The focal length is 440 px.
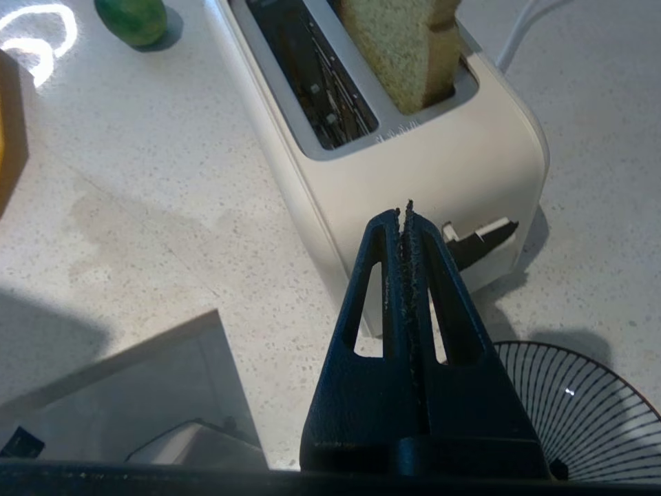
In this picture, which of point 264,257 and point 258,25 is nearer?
point 258,25

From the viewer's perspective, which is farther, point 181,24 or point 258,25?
point 181,24

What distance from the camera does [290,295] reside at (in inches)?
12.96

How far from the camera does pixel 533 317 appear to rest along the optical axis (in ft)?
1.055

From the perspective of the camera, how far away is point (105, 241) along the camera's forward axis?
38.2 cm

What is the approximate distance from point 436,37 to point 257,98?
8.2 centimetres

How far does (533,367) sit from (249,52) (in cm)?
26.5

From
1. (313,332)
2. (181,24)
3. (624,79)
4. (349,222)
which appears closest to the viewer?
(349,222)

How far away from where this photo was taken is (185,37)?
0.457 meters

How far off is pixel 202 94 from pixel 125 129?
0.256 ft

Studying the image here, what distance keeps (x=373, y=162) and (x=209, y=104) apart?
0.915ft

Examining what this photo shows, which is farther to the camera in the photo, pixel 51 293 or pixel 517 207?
pixel 51 293

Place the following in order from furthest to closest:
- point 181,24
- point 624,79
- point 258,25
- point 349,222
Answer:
point 181,24, point 624,79, point 258,25, point 349,222

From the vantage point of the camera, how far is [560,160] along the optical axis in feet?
1.213

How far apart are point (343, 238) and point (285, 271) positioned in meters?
0.159

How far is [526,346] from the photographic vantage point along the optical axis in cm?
30.0

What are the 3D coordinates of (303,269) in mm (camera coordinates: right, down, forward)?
(-20, 16, 336)

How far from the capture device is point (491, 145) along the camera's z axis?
0.617 feet

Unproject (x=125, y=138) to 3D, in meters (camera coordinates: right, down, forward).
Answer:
(-0.188, -0.100, 0.421)

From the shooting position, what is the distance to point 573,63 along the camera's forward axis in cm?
40.4

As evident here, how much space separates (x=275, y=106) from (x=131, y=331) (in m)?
0.233

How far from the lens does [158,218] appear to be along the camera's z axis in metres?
0.379

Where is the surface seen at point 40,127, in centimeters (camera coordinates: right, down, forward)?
(-28.1, -11.7, 44.7)
